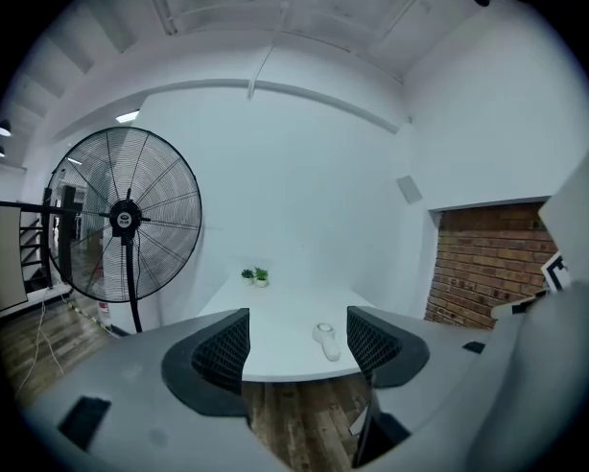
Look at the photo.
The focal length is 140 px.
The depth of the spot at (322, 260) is 84.4 cm.
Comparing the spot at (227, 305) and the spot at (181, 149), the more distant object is the spot at (181, 149).
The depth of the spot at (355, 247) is 87.8 cm.
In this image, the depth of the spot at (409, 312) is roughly 79.5 cm.
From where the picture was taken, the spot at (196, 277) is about 72.7 cm away.
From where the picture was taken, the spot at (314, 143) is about 82.6 cm away.
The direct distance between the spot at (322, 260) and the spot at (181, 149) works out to 111.8 cm.
